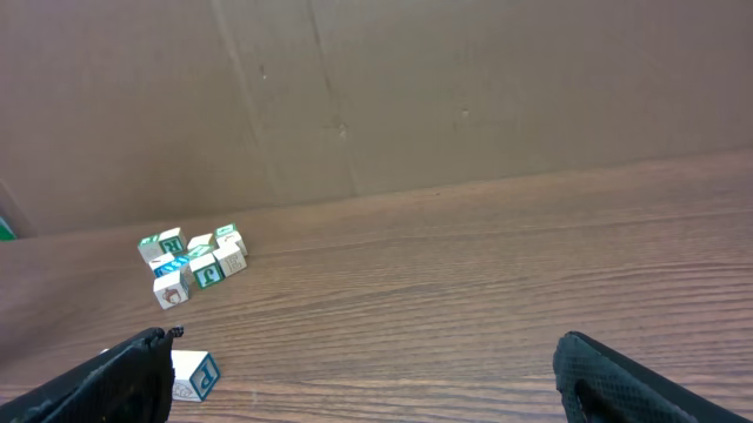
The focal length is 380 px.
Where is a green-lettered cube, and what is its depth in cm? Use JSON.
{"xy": [205, 266], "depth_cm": 48.0}
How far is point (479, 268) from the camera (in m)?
0.411
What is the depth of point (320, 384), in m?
0.315
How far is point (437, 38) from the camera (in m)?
0.523
